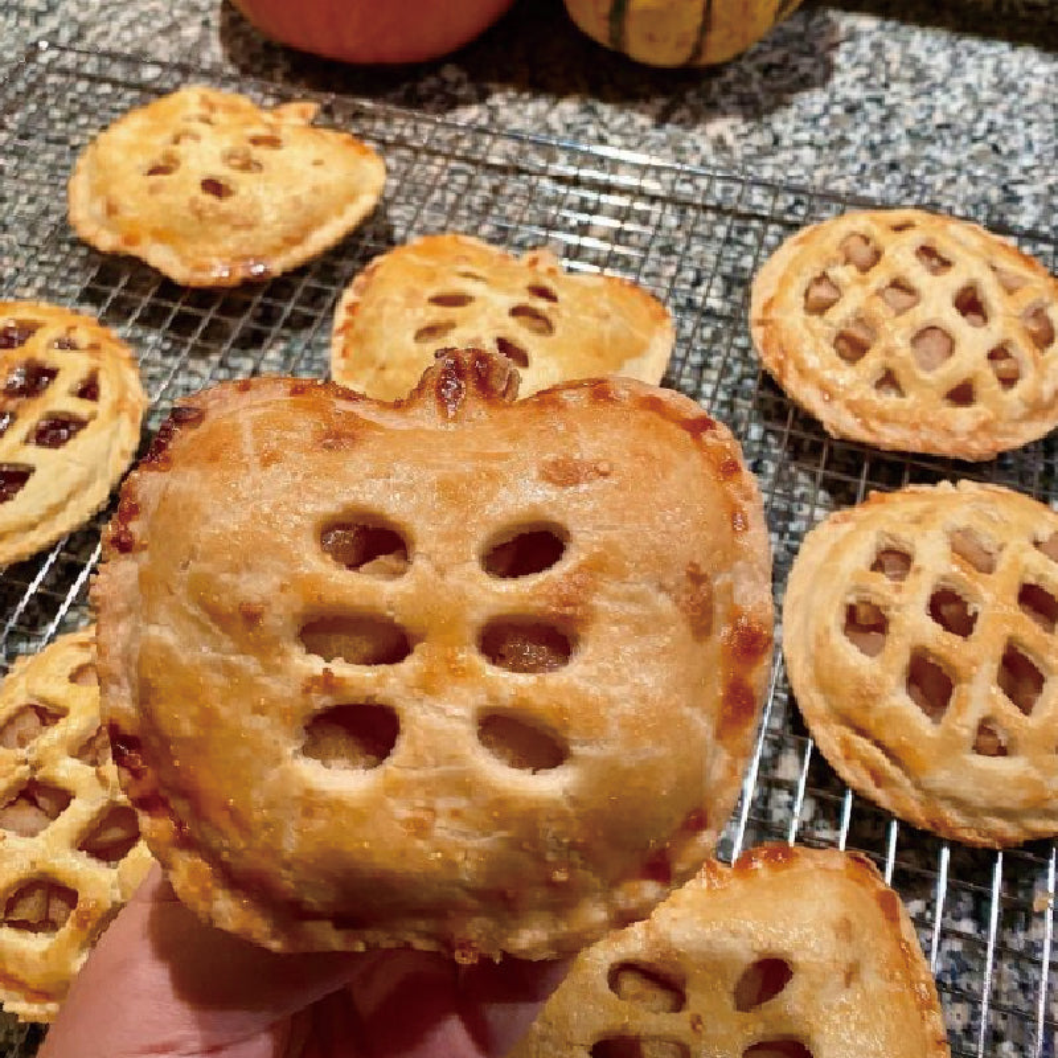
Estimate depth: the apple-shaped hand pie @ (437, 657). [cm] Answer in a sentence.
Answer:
The apple-shaped hand pie @ (437, 657) has a depth from the camera of 27.4 centimetres.
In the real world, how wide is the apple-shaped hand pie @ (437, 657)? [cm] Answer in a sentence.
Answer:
In reality, the apple-shaped hand pie @ (437, 657) is 12.3 centimetres wide.
